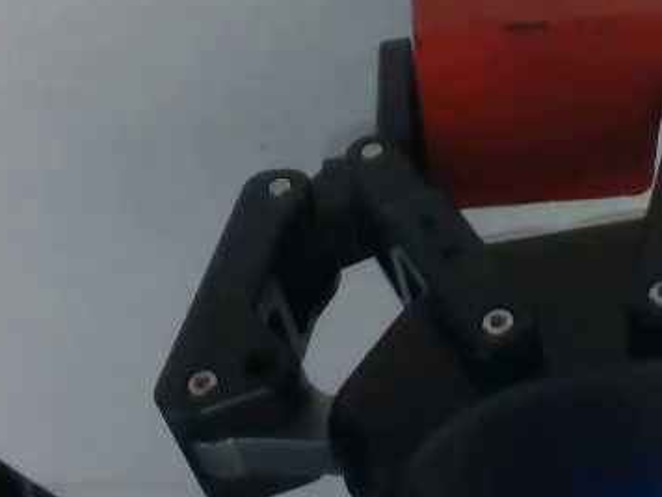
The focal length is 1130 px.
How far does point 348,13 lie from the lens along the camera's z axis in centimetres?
40.3

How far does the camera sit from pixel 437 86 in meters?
0.192

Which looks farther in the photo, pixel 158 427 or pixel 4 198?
pixel 158 427

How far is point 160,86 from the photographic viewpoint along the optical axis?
440 mm

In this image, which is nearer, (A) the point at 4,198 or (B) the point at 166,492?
(A) the point at 4,198

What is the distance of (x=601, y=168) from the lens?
0.203m

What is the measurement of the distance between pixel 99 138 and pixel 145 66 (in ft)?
0.157

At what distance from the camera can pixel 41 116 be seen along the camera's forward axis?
0.459 metres

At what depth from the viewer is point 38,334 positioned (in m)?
0.584

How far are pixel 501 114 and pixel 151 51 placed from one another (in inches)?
10.06

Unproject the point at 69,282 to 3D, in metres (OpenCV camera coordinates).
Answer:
(-0.123, 0.016, 0.546)

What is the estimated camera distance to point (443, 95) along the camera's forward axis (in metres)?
0.193

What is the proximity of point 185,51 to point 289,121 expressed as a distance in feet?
0.165

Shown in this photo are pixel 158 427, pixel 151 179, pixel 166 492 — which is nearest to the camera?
pixel 151 179

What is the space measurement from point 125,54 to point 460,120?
25.8 centimetres

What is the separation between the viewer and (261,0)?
1.319ft

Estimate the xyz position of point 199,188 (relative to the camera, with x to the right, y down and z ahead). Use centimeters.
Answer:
(-5.6, -2.5, 48.5)

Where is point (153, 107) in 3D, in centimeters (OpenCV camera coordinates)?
(-7.0, -5.6, 45.0)

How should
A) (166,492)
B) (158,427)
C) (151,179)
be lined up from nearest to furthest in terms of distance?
(151,179), (158,427), (166,492)

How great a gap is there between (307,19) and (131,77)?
7.7cm

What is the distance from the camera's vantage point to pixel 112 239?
0.518 metres
